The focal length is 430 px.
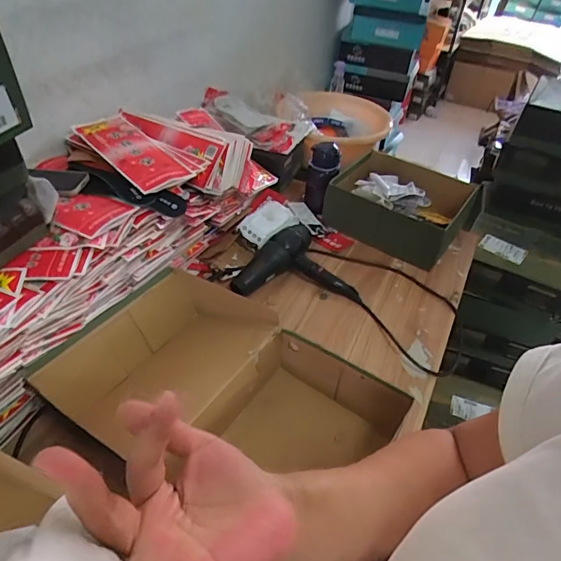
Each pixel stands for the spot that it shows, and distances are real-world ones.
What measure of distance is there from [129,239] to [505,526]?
734 mm

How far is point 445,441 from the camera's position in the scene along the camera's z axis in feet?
1.206

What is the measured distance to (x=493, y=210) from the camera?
147.6 centimetres

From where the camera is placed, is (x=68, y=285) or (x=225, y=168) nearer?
(x=68, y=285)

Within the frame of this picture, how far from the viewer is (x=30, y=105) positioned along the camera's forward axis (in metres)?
0.895

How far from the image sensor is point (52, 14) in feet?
2.801

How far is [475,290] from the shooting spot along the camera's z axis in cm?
127.4

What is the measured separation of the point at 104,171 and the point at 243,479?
765 mm

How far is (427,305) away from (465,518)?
81.3 cm

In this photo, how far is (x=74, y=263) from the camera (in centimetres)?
70.9

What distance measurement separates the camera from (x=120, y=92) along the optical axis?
102.5 centimetres

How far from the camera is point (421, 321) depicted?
961 millimetres

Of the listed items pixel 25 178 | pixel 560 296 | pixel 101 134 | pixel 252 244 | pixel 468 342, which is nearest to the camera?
pixel 25 178

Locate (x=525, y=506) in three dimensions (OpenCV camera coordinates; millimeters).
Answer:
(119, 110, 207)

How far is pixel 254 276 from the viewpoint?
3.157 ft

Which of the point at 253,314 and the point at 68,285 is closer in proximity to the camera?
the point at 68,285

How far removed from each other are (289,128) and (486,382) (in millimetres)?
1096

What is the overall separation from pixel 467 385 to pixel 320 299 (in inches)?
29.13

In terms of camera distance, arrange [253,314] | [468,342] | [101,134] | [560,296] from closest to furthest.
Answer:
[253,314] → [101,134] → [560,296] → [468,342]

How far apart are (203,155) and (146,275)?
297mm

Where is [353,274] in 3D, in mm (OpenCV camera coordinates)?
(179, -14, 1047)

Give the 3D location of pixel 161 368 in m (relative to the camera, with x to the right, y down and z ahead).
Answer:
(-0.231, 0.172, 0.832)

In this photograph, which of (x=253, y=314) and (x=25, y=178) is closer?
(x=25, y=178)
